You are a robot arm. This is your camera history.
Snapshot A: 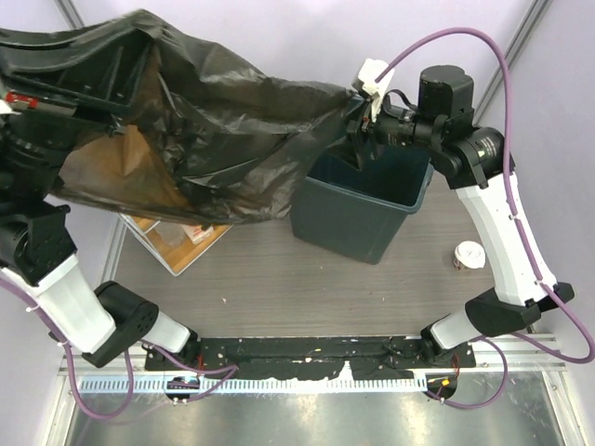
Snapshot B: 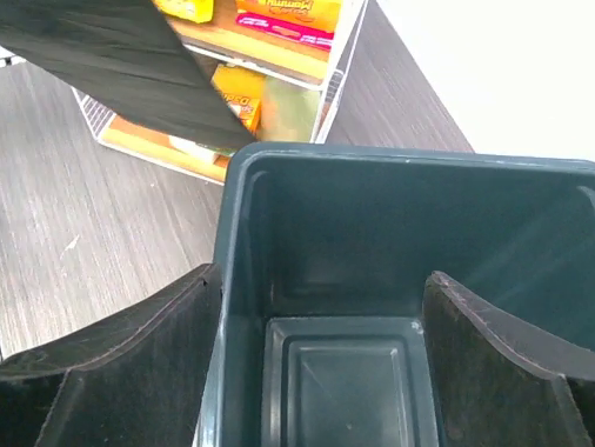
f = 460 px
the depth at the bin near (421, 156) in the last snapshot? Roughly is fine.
29 cm
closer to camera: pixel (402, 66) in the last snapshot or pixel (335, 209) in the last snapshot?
pixel (335, 209) in the last snapshot
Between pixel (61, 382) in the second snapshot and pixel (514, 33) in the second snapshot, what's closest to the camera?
pixel (61, 382) in the second snapshot
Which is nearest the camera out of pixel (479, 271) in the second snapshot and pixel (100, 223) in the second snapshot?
pixel (479, 271) in the second snapshot
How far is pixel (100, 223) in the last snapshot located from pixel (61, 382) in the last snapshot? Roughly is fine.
60 cm
